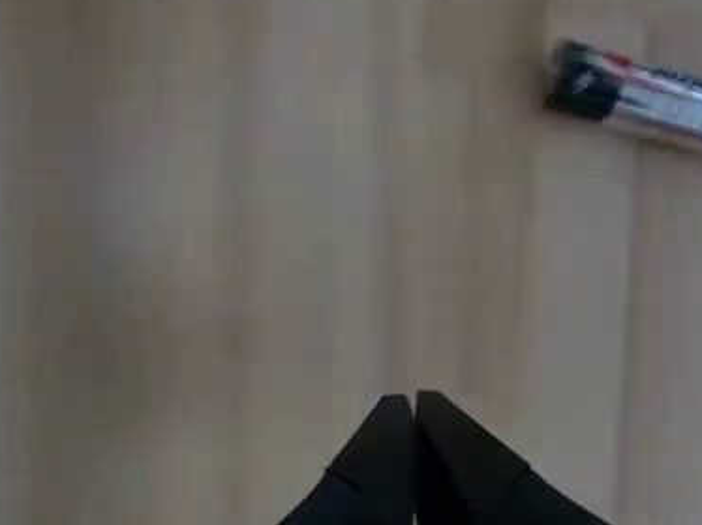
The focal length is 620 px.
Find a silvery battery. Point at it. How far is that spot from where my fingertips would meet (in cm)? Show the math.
Where the fingertips would meet: at (395, 420), depth ≈ 10.9 cm
Silvery battery: at (663, 104), depth ≈ 13.9 cm
Forward = object depth − fingertip depth = 13.9 − 10.9 = 3.0 cm
Right of the fingertips ≈ 6.4 cm
Down from the fingertips ≈ -6.7 cm
Distance = √(forward² + right² + down²) = √(3.0² + 6.4² + (-6.7)²) = 9.7 cm
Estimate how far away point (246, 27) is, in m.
0.134
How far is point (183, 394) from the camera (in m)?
0.144
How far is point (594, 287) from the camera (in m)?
0.146
